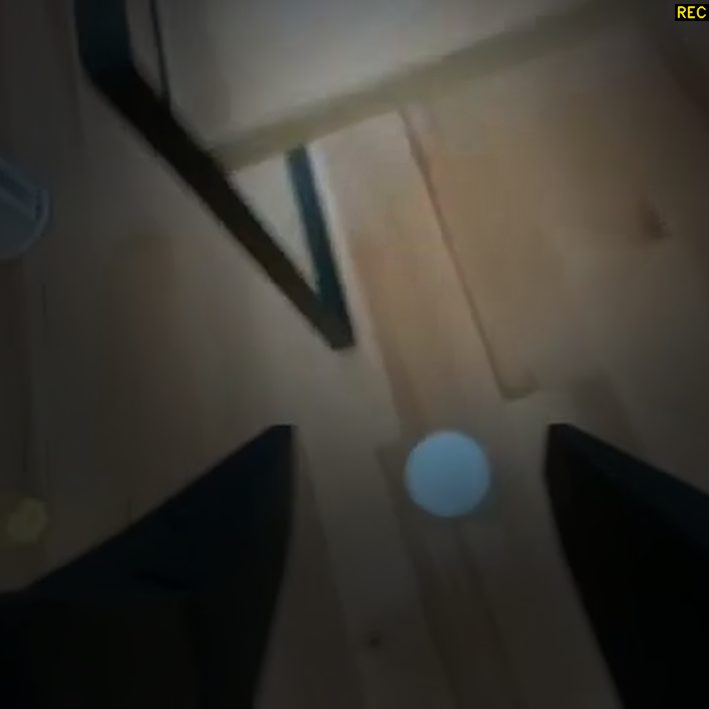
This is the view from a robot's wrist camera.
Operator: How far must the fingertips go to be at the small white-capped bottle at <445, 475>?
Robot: About 9.1 cm
